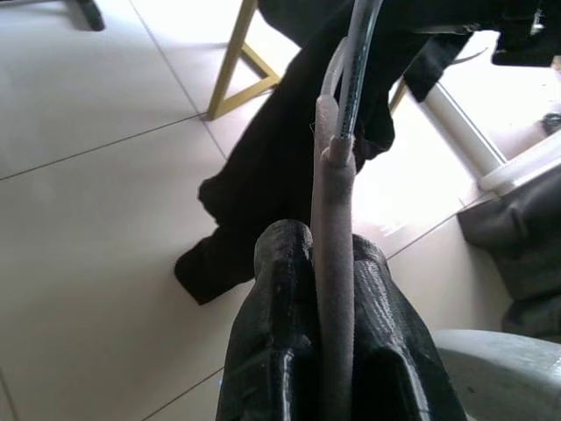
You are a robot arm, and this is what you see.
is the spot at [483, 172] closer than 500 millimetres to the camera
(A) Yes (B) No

B

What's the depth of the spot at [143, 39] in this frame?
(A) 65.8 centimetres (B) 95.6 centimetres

B

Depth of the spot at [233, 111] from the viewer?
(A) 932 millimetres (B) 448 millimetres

A

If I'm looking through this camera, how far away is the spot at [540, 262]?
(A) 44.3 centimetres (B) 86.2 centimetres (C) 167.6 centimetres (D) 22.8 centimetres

B

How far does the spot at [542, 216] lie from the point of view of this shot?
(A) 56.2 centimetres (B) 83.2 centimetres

B

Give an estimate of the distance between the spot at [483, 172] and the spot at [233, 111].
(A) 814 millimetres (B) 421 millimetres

A

